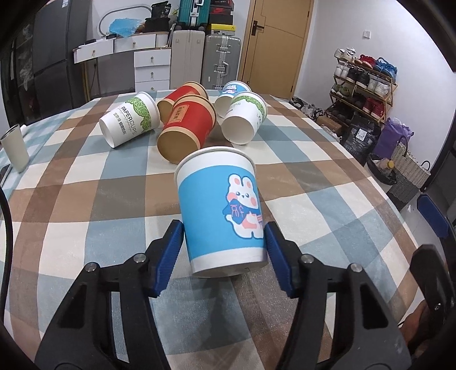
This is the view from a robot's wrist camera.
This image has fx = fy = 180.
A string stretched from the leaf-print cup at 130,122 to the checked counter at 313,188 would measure 0.285 m.
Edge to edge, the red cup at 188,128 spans 0.054 m.
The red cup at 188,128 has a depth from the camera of 0.198 m.
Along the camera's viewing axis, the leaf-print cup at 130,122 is 0.228 m out.
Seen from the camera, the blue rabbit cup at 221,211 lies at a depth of 0.108 m.
